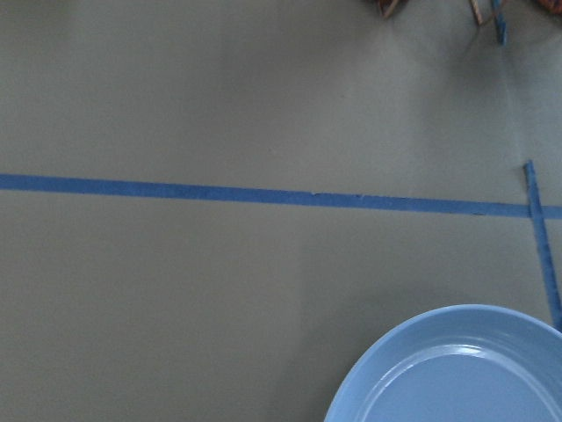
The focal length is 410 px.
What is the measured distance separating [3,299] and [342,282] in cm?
19.2

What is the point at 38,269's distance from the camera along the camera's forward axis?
0.752 feet

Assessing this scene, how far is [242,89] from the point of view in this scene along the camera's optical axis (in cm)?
28.4

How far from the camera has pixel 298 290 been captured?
0.250 meters

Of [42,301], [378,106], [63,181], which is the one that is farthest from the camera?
[378,106]

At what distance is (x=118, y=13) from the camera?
0.934ft

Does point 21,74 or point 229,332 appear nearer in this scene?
point 229,332

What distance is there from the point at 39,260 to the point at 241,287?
0.380 feet

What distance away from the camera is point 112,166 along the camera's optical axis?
0.253 m

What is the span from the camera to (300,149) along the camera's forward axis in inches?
10.95

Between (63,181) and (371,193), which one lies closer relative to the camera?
(63,181)

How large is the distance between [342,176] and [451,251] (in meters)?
0.090

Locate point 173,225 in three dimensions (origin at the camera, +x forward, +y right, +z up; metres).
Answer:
(0.249, -0.066, -0.007)

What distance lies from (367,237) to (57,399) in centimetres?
19.9

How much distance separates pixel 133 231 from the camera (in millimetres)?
244

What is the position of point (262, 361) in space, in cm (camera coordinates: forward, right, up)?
(23.5, -1.1, -8.5)

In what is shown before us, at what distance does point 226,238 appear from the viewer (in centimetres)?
25.2

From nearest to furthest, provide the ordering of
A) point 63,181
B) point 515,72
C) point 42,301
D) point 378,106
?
1. point 42,301
2. point 63,181
3. point 378,106
4. point 515,72

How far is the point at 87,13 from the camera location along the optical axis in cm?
28.0

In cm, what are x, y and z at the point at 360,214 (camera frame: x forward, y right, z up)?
(27.1, 5.2, -0.1)

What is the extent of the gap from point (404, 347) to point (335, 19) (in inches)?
9.54

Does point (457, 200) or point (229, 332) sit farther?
point (457, 200)

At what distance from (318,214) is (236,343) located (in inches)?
3.73
